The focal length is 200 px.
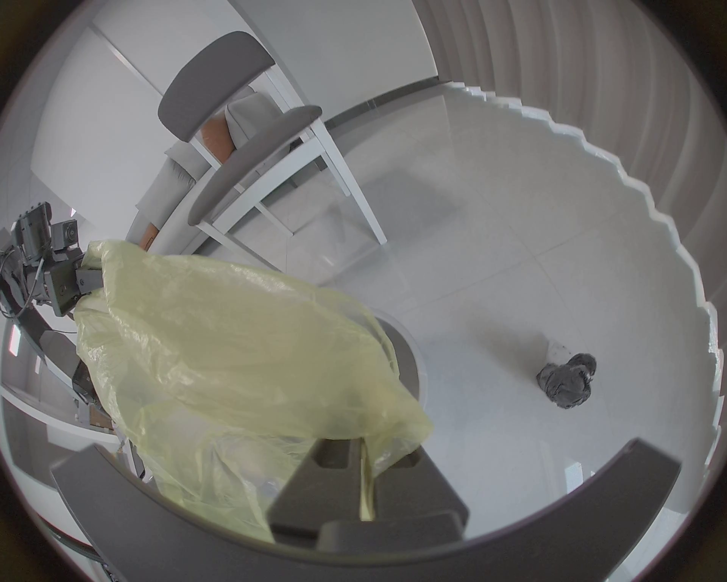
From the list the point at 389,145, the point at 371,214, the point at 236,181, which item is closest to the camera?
the point at 236,181

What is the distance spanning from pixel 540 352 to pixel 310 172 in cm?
144.7

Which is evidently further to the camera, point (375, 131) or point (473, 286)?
point (375, 131)

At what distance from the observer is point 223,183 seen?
31.0 centimetres

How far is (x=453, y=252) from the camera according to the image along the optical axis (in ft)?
1.754

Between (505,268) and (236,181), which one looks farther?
(505,268)

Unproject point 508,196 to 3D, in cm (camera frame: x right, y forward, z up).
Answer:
(48.5, 52.5, 31.7)

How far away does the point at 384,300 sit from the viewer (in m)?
0.567

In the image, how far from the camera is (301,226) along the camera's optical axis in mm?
909

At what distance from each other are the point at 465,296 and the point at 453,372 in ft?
0.636

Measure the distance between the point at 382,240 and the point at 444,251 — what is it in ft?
0.671

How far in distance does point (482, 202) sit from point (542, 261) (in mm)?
274

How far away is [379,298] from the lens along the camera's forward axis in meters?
0.576

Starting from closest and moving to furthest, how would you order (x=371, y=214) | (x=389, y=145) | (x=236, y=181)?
(x=236, y=181) < (x=371, y=214) < (x=389, y=145)

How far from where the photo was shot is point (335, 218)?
821mm

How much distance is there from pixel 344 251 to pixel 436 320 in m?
0.408

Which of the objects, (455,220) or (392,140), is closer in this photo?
(455,220)

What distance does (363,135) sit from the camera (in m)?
1.123

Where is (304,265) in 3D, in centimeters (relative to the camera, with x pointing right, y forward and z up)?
(-24.2, 77.9, 10.4)

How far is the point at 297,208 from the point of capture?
1006 millimetres

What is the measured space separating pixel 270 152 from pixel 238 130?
2.751ft

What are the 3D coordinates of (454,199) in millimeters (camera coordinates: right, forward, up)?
(318, 609, 319)

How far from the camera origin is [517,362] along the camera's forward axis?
35.9 centimetres
